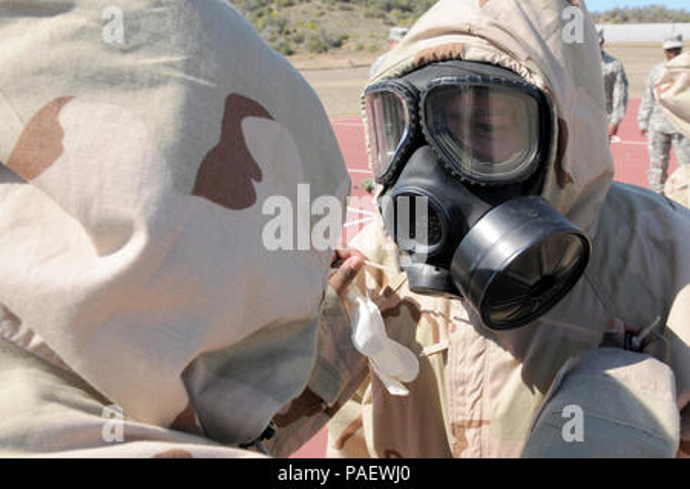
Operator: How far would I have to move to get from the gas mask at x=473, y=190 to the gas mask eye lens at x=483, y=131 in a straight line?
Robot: 5cm
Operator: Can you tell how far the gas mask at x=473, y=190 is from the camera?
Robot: 80cm
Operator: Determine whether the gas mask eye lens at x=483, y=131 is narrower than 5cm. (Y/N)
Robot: N
